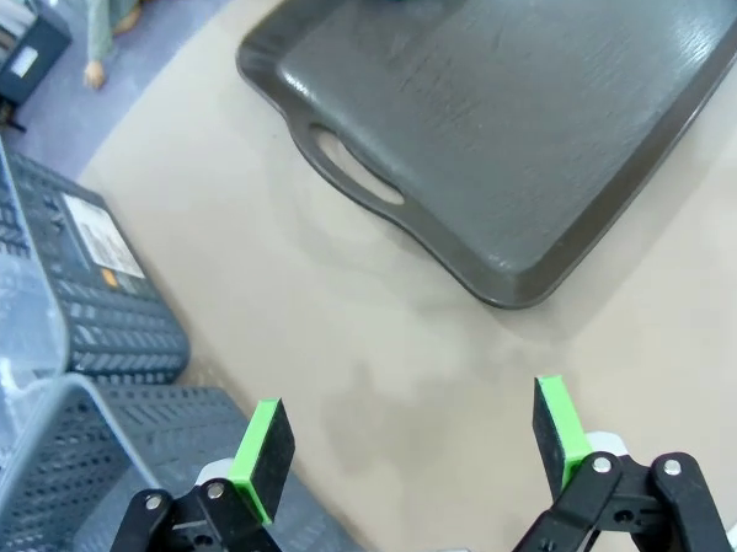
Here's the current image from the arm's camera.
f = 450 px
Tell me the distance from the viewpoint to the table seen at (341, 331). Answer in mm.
287 mm
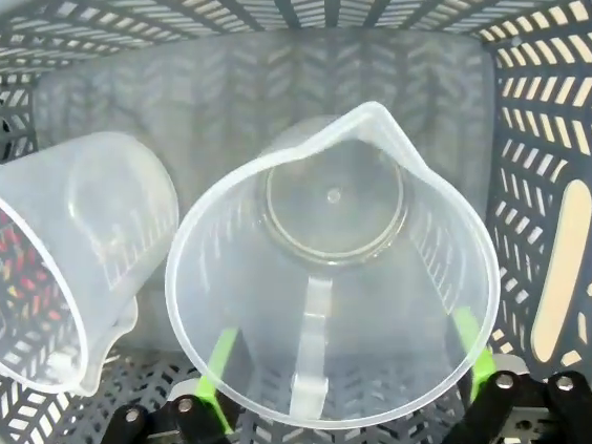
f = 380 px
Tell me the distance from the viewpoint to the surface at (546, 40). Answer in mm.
116 mm
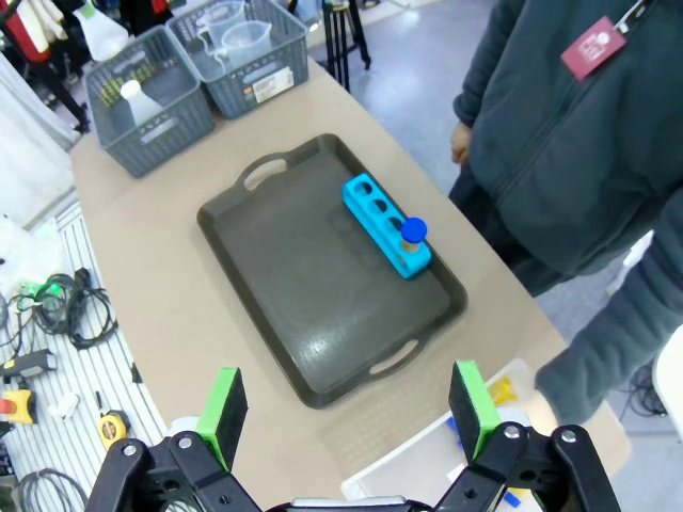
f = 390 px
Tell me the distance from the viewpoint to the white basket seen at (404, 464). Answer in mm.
500 mm
